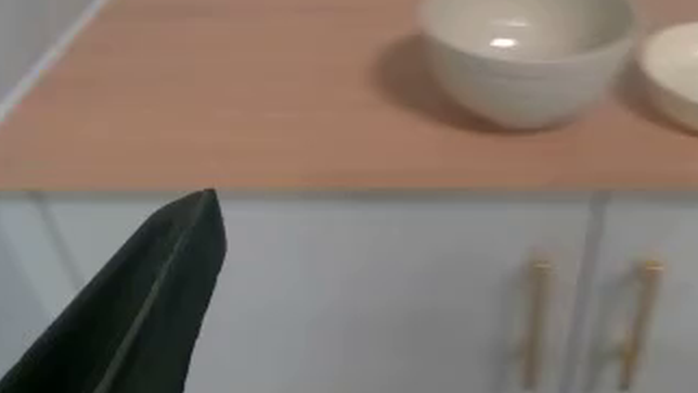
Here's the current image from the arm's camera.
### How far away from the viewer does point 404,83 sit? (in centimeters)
45.4 centimetres

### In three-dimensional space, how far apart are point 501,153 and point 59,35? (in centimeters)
32.8 centimetres

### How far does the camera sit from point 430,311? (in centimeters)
46.2 centimetres

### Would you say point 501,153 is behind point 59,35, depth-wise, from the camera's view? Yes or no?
No

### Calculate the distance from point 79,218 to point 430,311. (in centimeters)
22.2 centimetres

